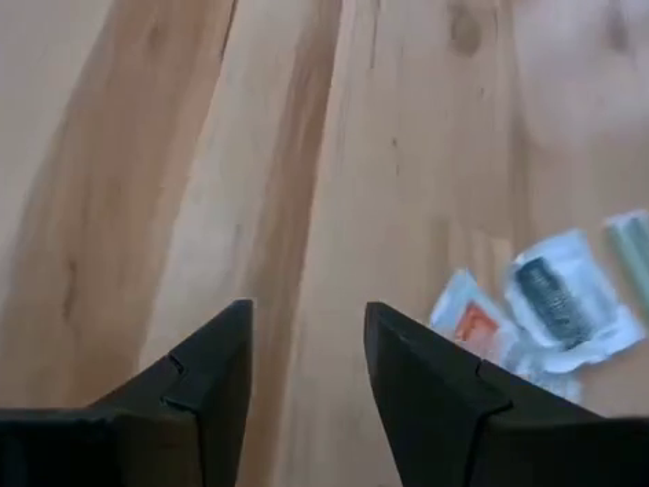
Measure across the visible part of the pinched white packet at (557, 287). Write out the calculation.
True size ~ 5.1 cm
Endpoints: (534, 246), (600, 361)
Size in the image = sqrt((600 - 534)**2 + (361 - 246)**2) = 133 px
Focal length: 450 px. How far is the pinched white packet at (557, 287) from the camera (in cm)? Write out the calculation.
Distance from the camera = focal length * true size / size in the image = 450 * 5.1 / 133 = 17.3 cm
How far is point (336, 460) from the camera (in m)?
0.132
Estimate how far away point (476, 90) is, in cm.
21.1
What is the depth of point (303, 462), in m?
0.129
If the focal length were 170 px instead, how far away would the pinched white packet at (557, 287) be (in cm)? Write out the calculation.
Distance from the camera = focal length * true size / size in the image = 170 * 5.1 / 133 = 6.5 cm
